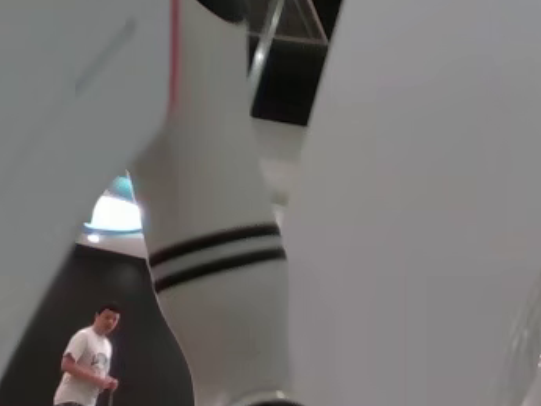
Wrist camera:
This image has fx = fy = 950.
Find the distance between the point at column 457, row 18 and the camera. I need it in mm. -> Approximately 836 millimetres.
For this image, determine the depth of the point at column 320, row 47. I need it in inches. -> Approximately 145.2 inches.
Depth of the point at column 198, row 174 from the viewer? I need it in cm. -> Maybe 44.1 centimetres.
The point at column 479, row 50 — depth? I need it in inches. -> About 32.4 inches.
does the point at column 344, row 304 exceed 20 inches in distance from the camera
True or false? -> True.
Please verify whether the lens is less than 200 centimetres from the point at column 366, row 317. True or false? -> True.
